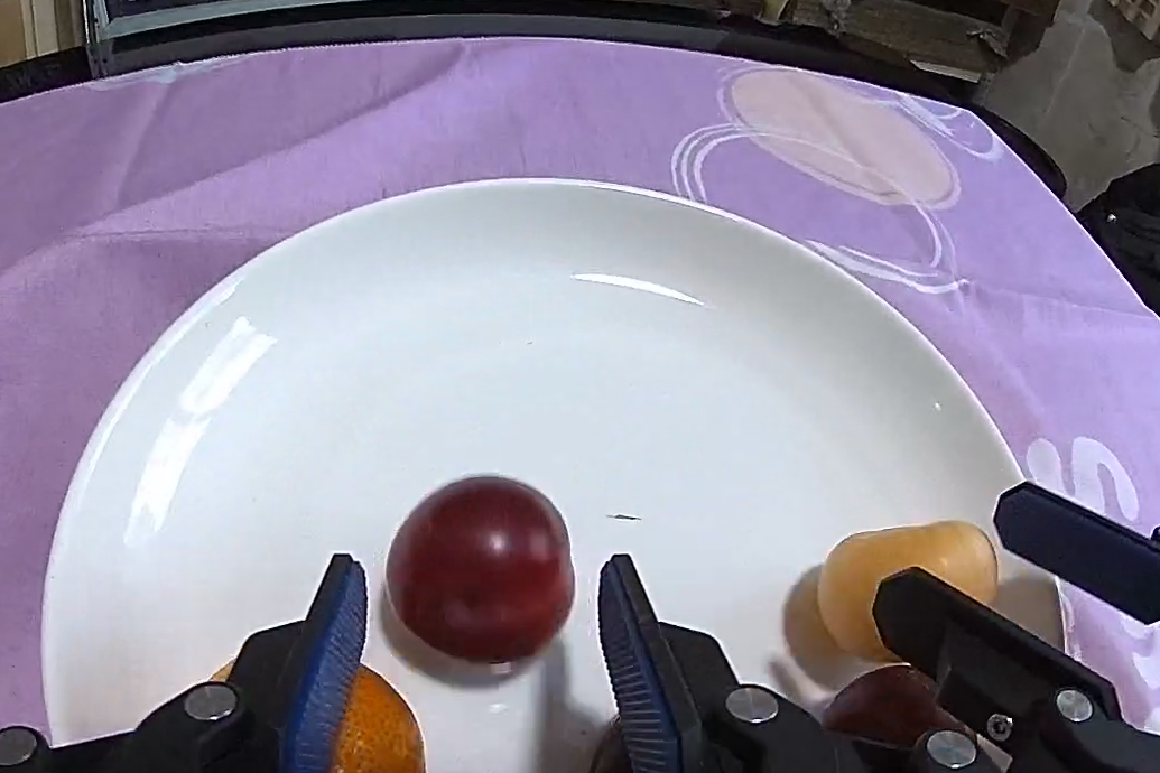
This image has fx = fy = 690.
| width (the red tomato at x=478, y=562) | 38 millimeters. |
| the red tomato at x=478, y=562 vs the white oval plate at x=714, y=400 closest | The red tomato. |
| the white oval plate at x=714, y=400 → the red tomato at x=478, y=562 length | 111 millimeters. |
